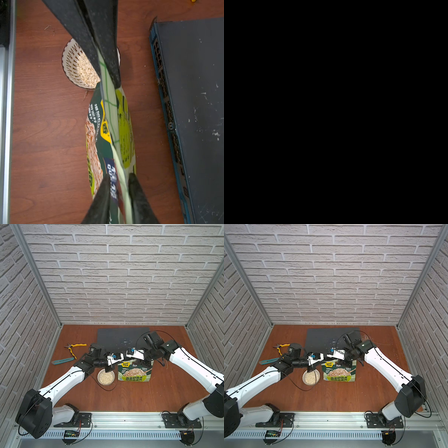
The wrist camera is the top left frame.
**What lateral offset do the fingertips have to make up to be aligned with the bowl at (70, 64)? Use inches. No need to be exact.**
Left 4 in.

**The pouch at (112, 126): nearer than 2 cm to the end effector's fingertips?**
No.

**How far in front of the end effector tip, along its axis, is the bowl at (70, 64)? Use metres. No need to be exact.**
0.21 m.

